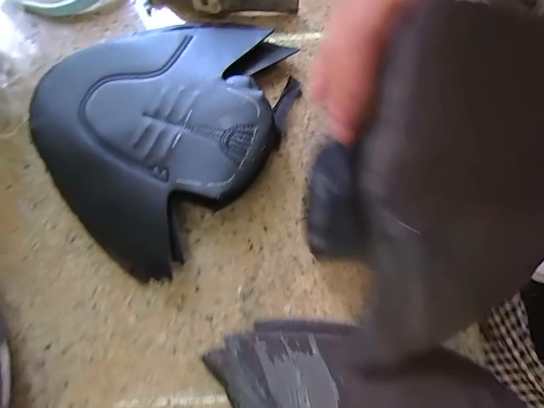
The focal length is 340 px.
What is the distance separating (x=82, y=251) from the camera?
0.800ft

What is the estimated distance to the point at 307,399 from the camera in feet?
0.64

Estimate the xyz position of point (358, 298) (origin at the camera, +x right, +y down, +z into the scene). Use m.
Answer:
(0.058, 0.063, 0.227)

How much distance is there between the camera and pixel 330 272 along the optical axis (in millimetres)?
232

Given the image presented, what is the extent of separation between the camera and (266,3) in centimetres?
29.0

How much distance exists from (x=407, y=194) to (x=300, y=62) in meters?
0.16

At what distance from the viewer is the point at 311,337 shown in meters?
0.21

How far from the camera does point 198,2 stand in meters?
0.28

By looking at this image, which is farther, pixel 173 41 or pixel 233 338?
pixel 173 41

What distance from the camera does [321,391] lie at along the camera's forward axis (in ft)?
0.64

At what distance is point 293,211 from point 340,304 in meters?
0.07

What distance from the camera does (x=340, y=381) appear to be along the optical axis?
19.5cm

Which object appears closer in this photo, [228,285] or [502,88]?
[502,88]

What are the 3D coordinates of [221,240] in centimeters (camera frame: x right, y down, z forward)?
(-3.6, 2.6, 24.2)

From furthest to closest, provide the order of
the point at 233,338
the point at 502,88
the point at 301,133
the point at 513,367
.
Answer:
the point at 513,367
the point at 301,133
the point at 233,338
the point at 502,88

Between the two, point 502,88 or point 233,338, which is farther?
point 233,338

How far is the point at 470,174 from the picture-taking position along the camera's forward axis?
0.568ft

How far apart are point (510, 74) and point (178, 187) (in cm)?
19.9

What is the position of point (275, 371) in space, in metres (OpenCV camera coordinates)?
(0.002, 0.099, 0.201)

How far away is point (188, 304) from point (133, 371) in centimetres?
5.3

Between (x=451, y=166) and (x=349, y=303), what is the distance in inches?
4.26

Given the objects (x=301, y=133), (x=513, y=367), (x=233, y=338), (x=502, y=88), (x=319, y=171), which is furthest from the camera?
(x=513, y=367)

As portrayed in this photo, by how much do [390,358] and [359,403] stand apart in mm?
31
